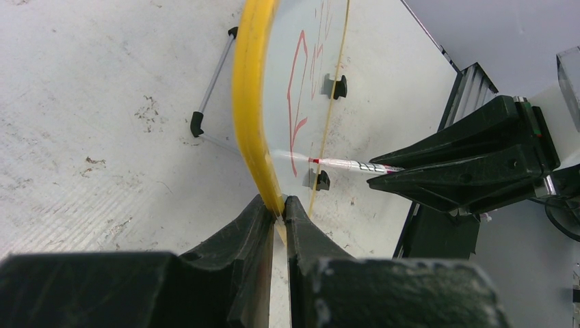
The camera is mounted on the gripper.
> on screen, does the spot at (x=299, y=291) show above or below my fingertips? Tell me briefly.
In the image, the spot at (x=299, y=291) is below the fingertips.
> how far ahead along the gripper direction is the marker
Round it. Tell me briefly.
8 cm from the fingertips.
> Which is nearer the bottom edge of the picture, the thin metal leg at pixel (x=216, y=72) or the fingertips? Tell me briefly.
The fingertips are closer to the bottom edge than the thin metal leg at pixel (x=216, y=72).
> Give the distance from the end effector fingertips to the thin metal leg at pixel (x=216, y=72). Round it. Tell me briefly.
Around 23 cm, I'd say.
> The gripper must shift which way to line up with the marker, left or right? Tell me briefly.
Right, I think.
